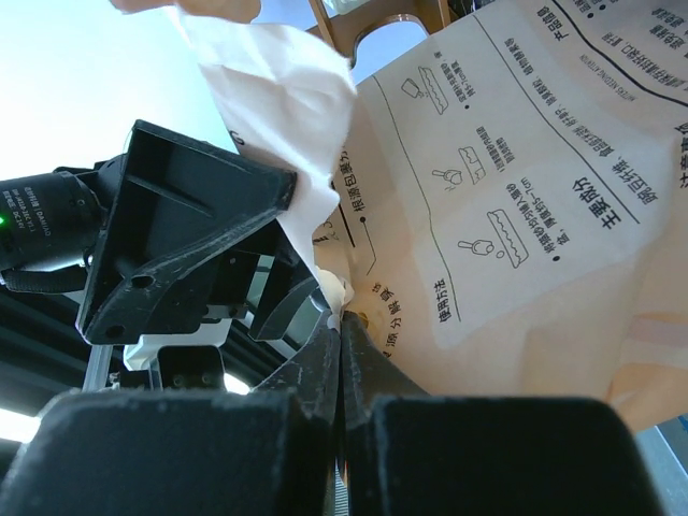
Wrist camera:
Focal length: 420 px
Q1. Under 10 cm from the camera, the spot at pixel (531, 278)?
1: No
2: Yes
A1. 1

Q2. How far is the spot at pixel (225, 229) from the spot at pixel (242, 89)?
1: 4.9 cm
2: 8.4 cm
3: 14.4 cm
4: 24.6 cm
A2. 1

Q3. Please compute the straight-line distance between the spot at pixel (120, 67) and the spot at pixel (371, 266).
1: 39.4 cm
2: 141.9 cm
3: 269.4 cm
4: 74.8 cm
A3. 4

